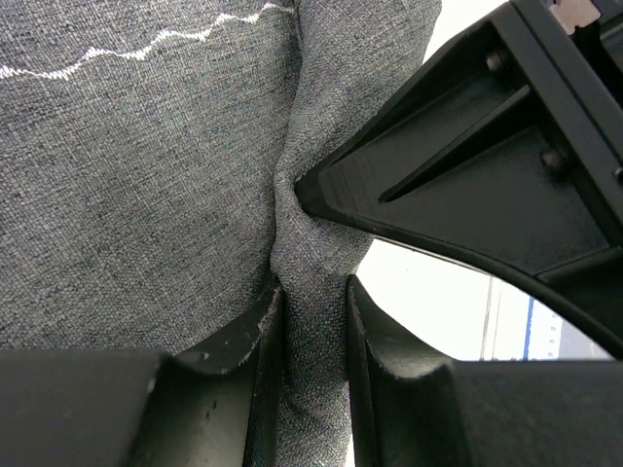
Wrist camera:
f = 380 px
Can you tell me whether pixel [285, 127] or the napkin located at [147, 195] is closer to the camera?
The napkin located at [147, 195].
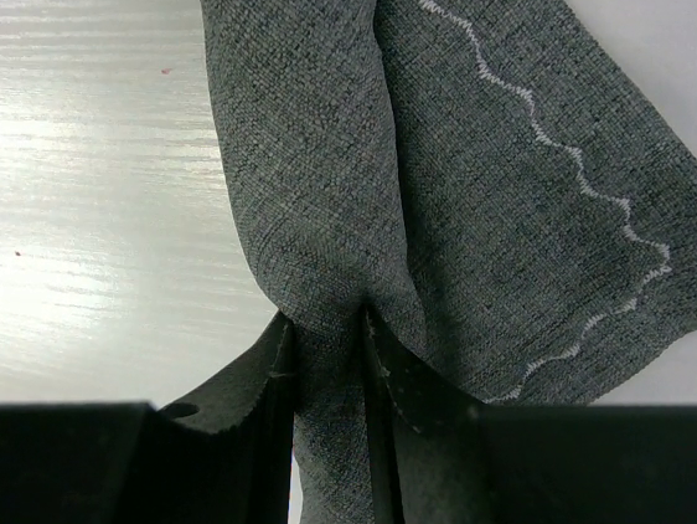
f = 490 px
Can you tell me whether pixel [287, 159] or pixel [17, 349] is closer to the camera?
Pixel [287, 159].
